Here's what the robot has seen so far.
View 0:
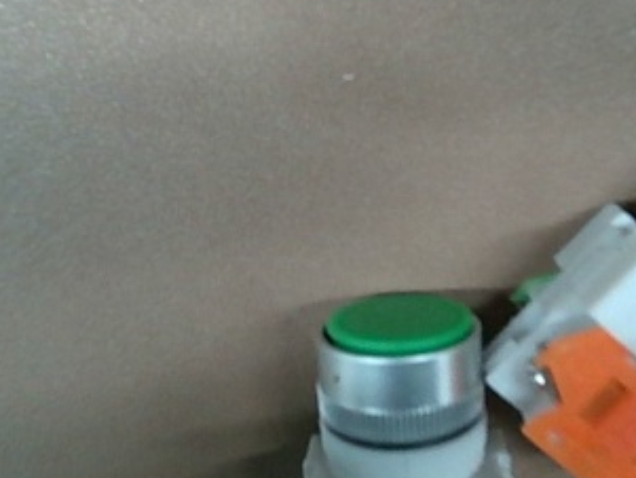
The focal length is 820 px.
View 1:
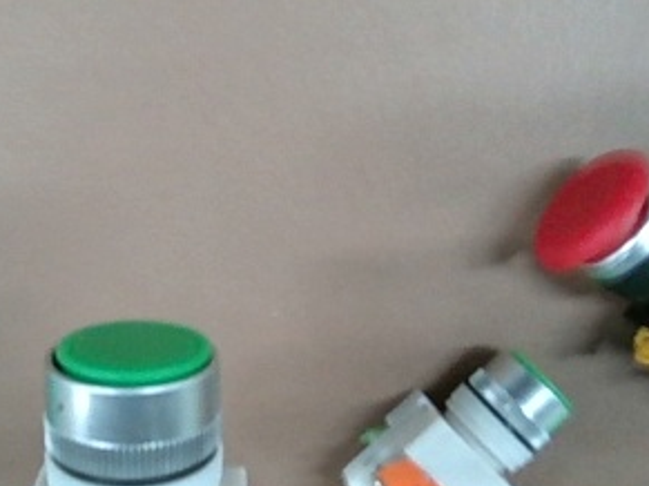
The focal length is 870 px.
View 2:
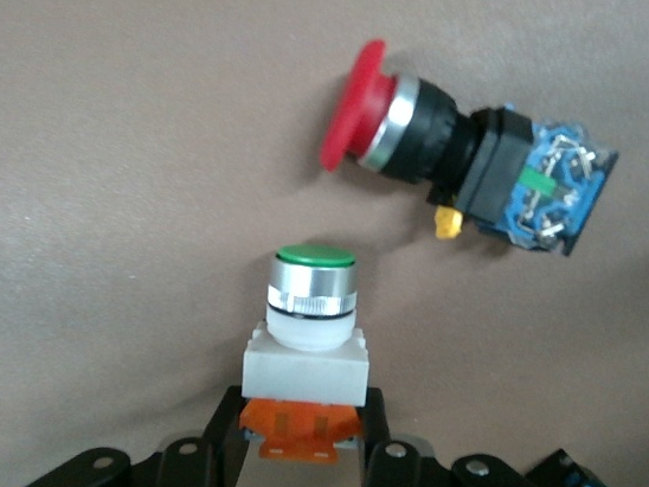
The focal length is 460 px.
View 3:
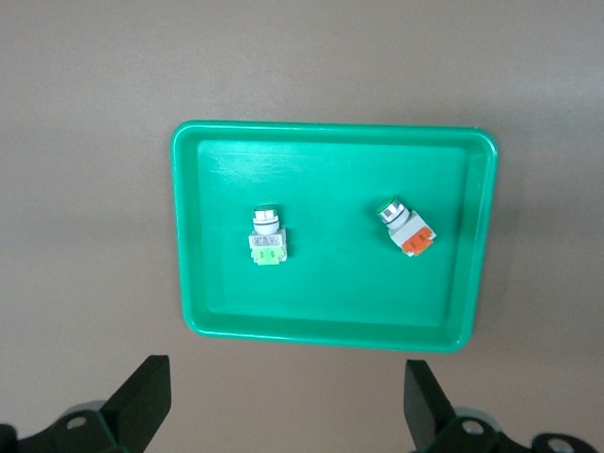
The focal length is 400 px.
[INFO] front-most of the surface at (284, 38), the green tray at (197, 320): The surface at (284, 38)
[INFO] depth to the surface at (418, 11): 38.8 cm
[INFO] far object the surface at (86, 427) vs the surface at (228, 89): The surface at (228, 89)
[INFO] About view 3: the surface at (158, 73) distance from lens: 42.9 cm
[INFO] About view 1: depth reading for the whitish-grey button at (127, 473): 11.8 cm
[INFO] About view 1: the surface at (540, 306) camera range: 27.2 cm
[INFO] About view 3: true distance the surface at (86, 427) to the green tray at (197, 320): 39.2 cm
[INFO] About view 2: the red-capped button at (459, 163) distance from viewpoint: 12.7 cm
